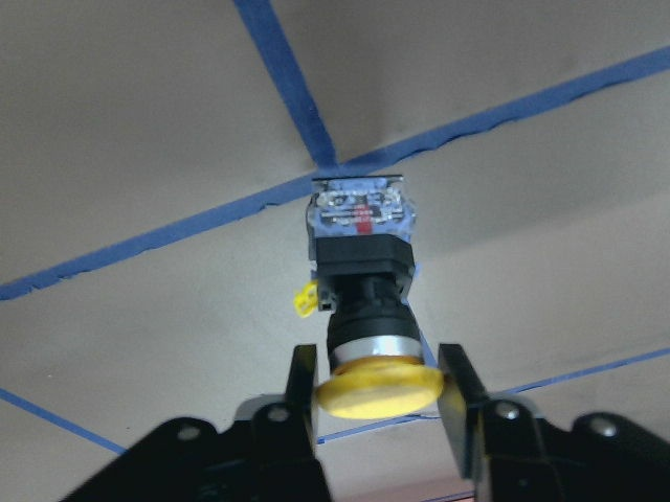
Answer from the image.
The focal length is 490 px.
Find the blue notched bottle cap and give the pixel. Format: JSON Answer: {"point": null}
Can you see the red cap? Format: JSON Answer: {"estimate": false}
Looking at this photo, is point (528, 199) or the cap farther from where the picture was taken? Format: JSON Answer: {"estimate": "point (528, 199)"}
